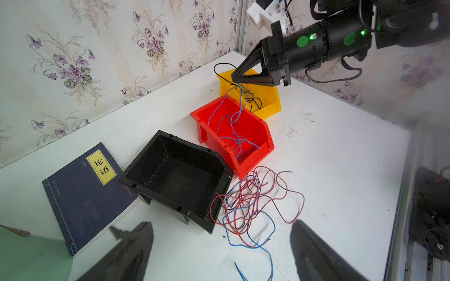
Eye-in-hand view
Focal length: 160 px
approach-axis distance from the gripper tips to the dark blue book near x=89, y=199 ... 169 millimetres
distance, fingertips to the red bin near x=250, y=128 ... 328 millimetres
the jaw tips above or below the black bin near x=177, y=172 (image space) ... below
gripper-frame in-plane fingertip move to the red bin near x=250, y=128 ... right by 74 millimetres, down by 73 millimetres
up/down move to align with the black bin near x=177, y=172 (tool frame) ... down by 143 millimetres
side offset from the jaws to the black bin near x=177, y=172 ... left by 104 millimetres
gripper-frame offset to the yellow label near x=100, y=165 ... left by 277 millimetres, down by 126 millimetres, forward by 234 millimetres
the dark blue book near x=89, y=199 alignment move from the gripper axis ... left by 266 millimetres, down by 158 millimetres
